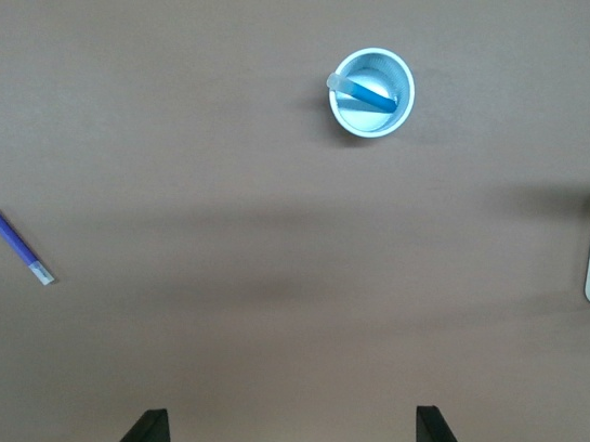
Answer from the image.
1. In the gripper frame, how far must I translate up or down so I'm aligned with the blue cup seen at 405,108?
18.9 cm up
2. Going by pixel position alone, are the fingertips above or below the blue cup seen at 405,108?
Below
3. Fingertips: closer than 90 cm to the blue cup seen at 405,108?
Yes
